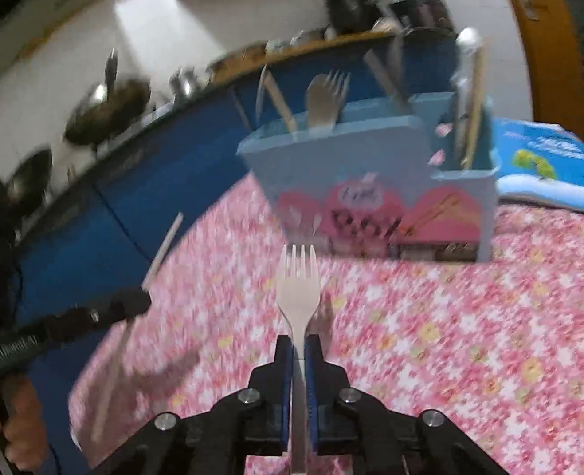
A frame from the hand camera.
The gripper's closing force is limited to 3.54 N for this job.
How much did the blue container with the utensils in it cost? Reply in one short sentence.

The photo doesn't show what the container cost, so I can't tell.

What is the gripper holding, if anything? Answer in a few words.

A fork

Is the camera closer to the point at (197, 83) than to the box located at (384, 178)? Answer yes or no.

no

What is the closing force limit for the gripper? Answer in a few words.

3.54 N

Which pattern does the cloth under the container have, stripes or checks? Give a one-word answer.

Floral

